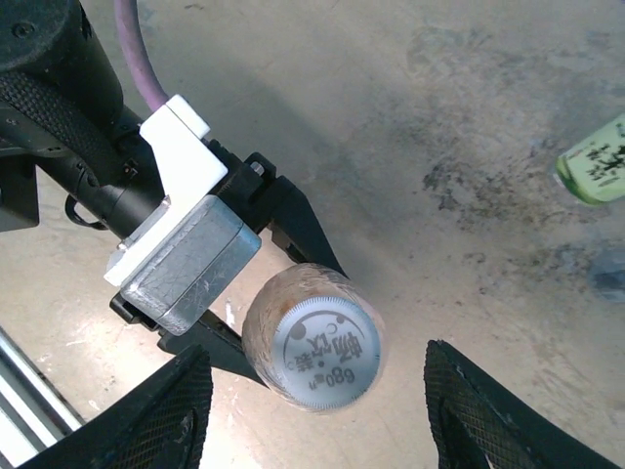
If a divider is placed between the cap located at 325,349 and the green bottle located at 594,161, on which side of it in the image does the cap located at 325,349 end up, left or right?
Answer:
left
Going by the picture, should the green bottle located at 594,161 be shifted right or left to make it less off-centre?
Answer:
left
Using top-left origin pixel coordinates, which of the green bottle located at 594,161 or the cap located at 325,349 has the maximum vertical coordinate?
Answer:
the cap
